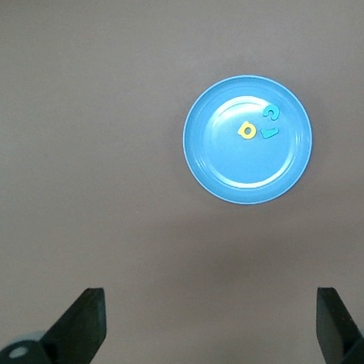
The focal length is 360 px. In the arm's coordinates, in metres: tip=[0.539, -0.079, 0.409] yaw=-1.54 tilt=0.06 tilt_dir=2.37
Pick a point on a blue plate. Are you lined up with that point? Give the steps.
Blue plate: pixel (204, 157)
Going straight down, the gripper lands at: (238, 166)
Offset right in the image ≈ -0.053 m
Offset up in the image ≈ 0.017 m
Image right, in the arm's axes = (cos(yaw), sin(yaw)) = (cos(-1.54), sin(-1.54)) = (0.031, -1.000)
Image up, in the arm's axes = (-sin(yaw), cos(yaw)) = (1.000, 0.031)
Move = offset right × image right + offset up × image up = -0.053 × (0.031, -1.000) + 0.017 × (1.000, 0.031) = (0.015, 0.054) m
Target = tip + move = (0.539, -0.079) + (0.015, 0.054) = (0.554, -0.025) m
Length of the move = √(0.015² + 0.054²) = 0.056 m
Lined up (within 0.02 m)? 0.056 ≥ 0.02, so no
